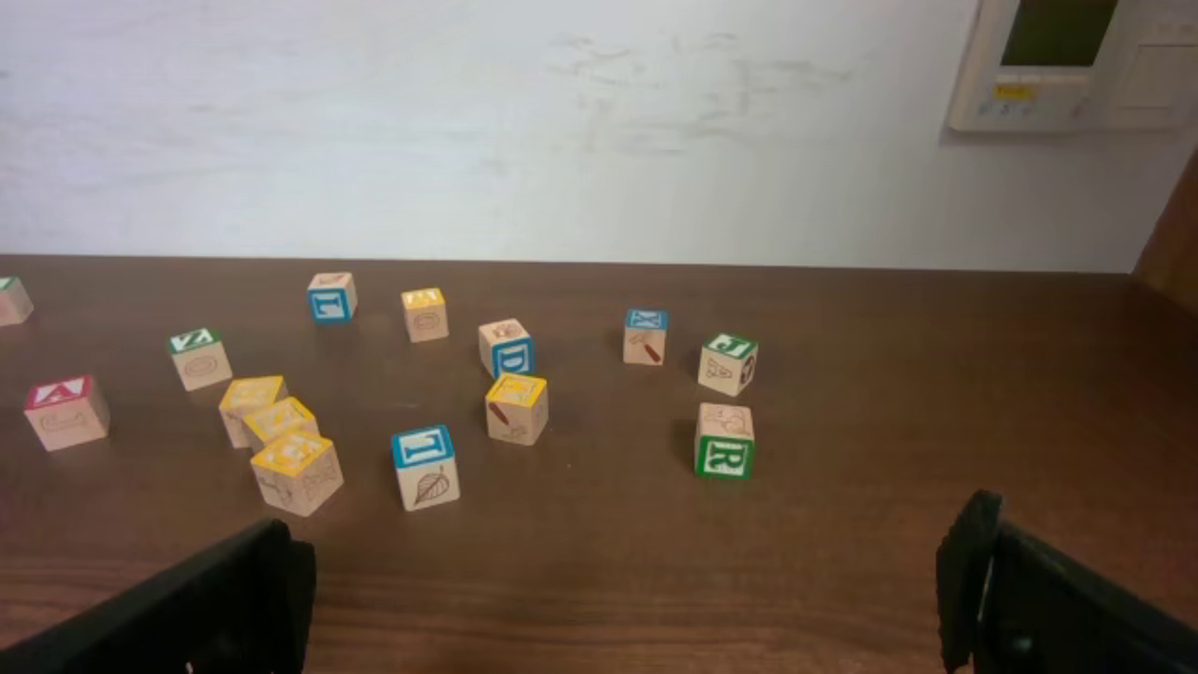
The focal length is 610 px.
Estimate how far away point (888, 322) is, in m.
0.53
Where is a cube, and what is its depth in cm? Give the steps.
Location: (64, 403)
Edges: (59, 382), (75, 444)
Span in pixels = sqrt((75 - 59)**2 + (444 - 382)**2) = 64 px
Actual span ~ 3.9 cm
Depth = focal length * actual span / span in pixels = 610 * 3.9 / 64 = 37.2 cm
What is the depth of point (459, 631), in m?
0.27
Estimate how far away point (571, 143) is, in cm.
57.1
